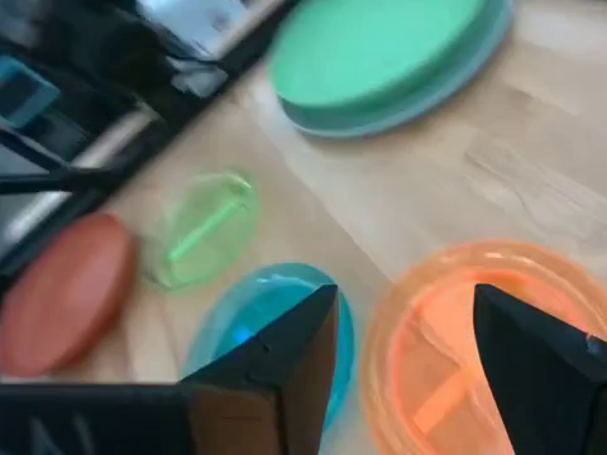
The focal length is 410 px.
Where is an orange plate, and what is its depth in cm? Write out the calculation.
Position in the image: (66, 297)
Endpoints: (1, 372), (127, 231)
Span in pixels = √((127 − 1)² + (372 − 231)²) = 189 px
Actual span ≈ 20.0 cm
Depth = focal length × actual span / span in pixels = 410 × 20.0 / 189 = 43.4 cm
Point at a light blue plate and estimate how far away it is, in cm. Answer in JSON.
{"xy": [280, 285], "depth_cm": 34.7}
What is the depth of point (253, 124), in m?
0.505
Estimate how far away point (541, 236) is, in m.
0.270
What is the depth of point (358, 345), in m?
0.289
